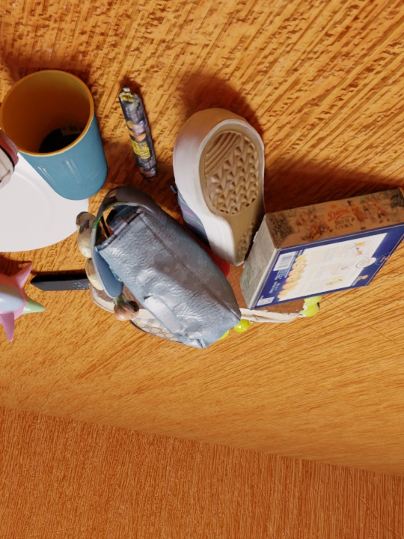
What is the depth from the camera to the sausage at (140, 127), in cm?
62.7
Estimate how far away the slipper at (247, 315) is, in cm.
86.7
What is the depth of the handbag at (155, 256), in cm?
71.8
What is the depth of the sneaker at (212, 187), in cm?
65.0
